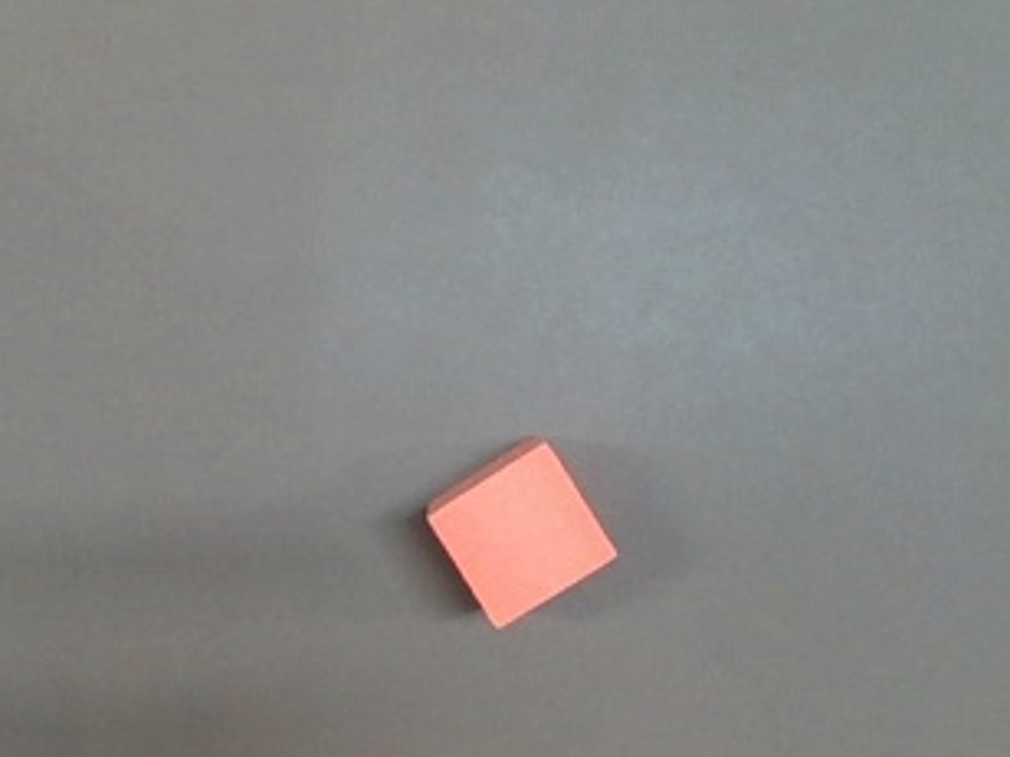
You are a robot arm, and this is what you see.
estimated width of the orange block @ <519, 529> ... 6 centimetres
